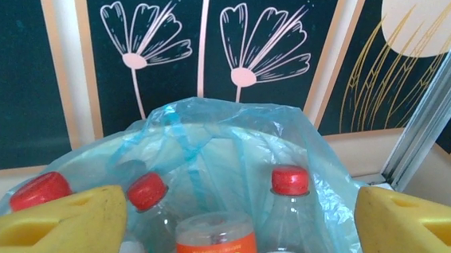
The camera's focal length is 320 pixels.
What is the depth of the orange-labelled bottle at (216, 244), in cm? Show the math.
Real size ≈ 5.7 cm
Endpoints: (176, 244), (256, 244)
Apparent size = 256 - 176 = 80 px
Depth = focal length * real size / apparent size = 320 * 5.7 / 80 = 22.8 cm
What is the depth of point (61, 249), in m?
0.06
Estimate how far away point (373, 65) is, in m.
0.51
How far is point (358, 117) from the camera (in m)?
0.57
